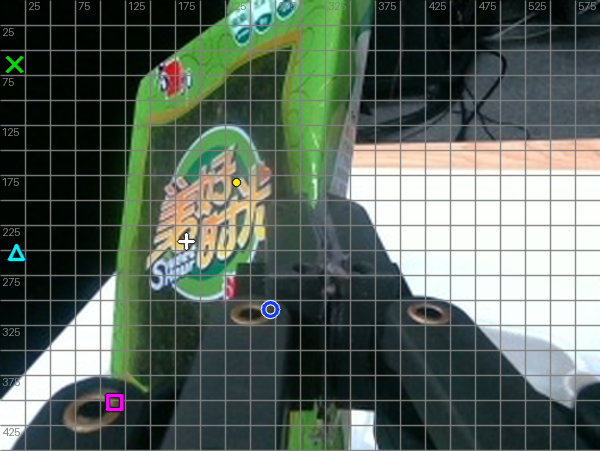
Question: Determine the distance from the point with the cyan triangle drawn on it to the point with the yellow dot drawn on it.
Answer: I'd say 1069 mm.

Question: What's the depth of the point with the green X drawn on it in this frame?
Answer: About 982 mm.

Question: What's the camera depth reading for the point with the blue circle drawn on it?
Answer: Maybe 72 mm.

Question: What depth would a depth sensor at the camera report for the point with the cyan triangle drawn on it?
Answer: It's roughly 1015 mm from the lens.

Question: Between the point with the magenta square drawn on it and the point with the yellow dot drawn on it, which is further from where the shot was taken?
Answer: The more distant is the point with the yellow dot drawn on it.

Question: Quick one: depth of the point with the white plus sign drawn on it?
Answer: Its depth is about 146 mm.

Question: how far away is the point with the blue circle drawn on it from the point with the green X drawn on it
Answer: Around 1144 mm.

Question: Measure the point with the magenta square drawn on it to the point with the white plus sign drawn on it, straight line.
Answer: Best guess: 94 mm.

